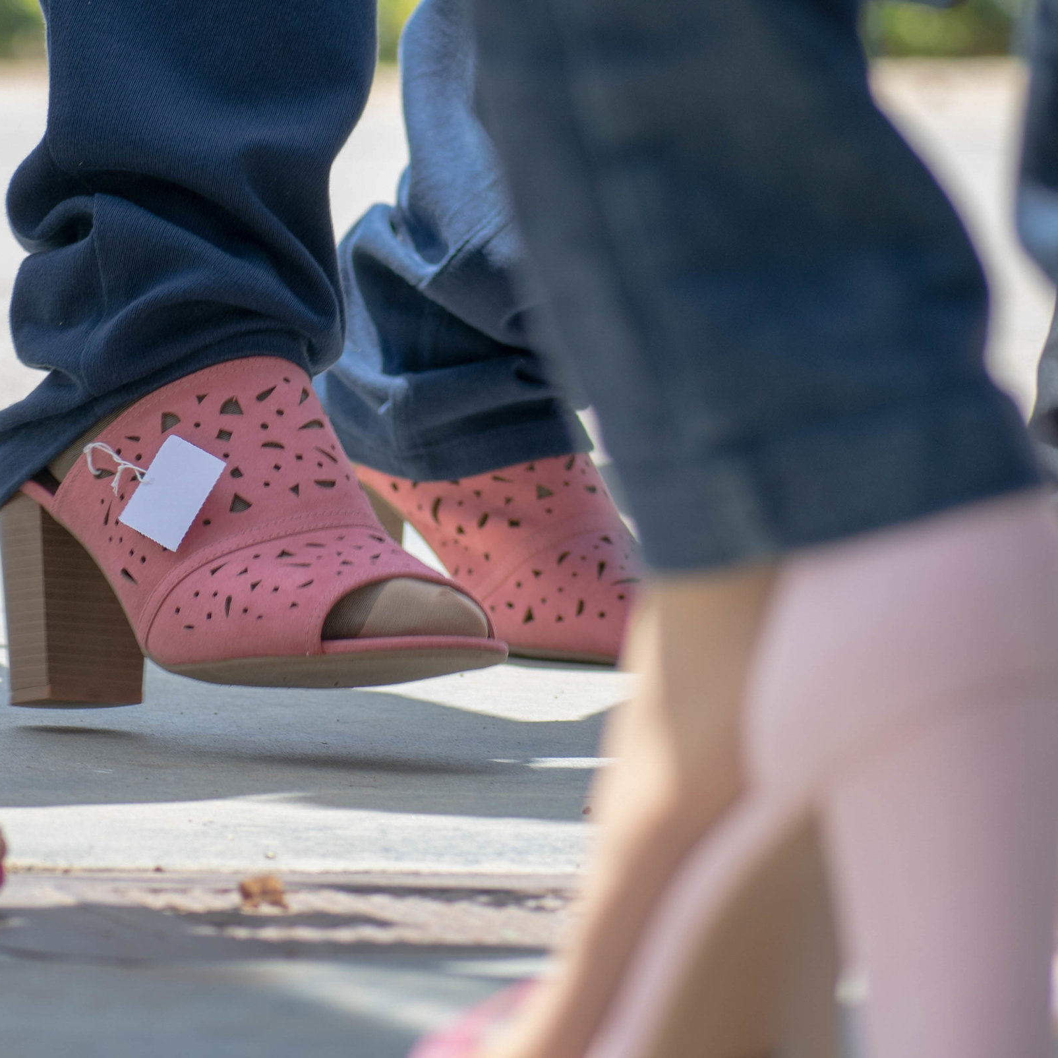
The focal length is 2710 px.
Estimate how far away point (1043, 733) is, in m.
0.605
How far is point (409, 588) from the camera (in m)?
1.001
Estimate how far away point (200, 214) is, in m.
1.079
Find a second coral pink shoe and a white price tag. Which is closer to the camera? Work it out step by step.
Second coral pink shoe: pixel (526, 551), depth ≈ 130.2 cm
White price tag: pixel (171, 492), depth ≈ 105.7 cm
Depths: 105.7 < 130.2
Closer to the camera: white price tag
